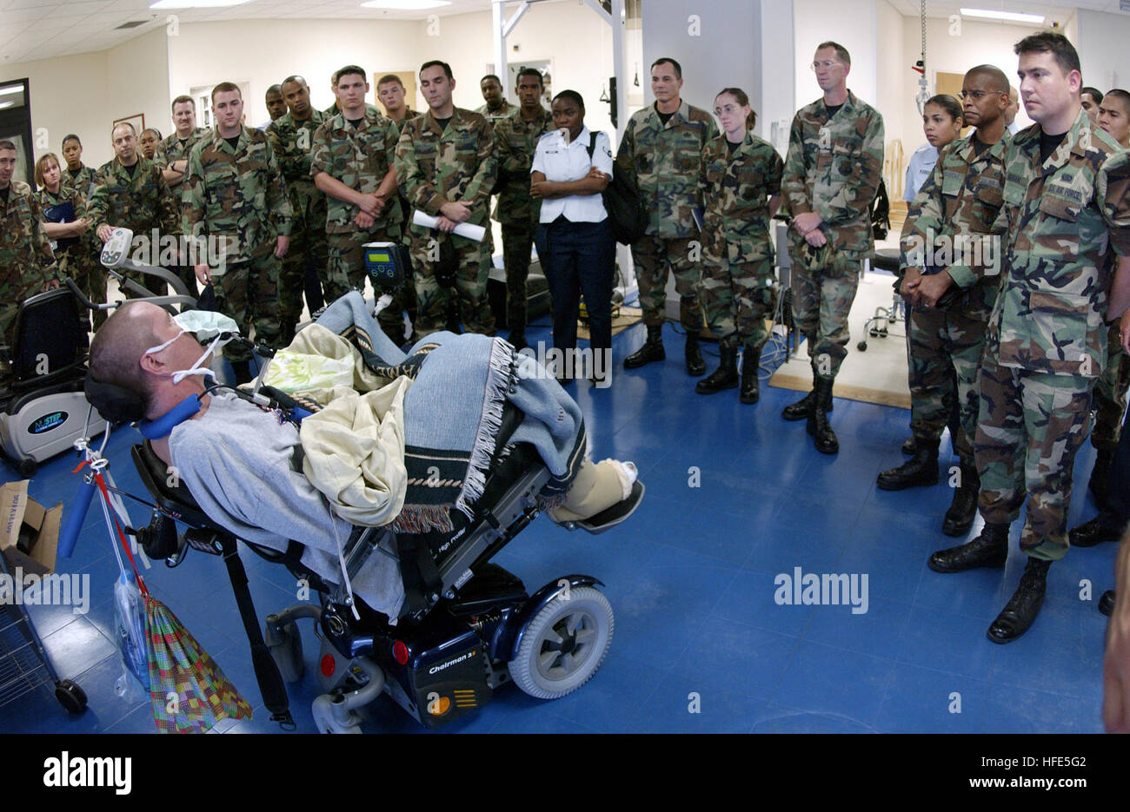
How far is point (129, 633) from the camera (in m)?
2.236
